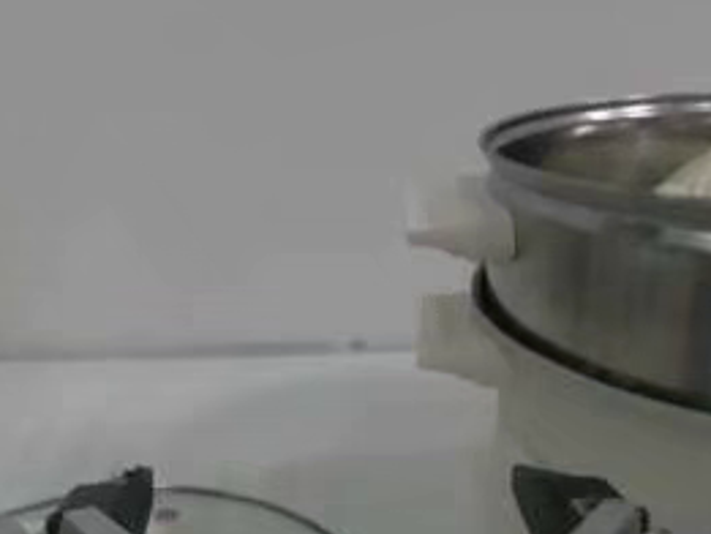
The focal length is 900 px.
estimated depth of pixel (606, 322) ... 0.335 m
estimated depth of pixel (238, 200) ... 0.714 m
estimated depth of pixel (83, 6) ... 0.663 m
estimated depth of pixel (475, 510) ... 0.520 m
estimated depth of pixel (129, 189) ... 0.707 m
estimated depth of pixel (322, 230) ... 0.724 m
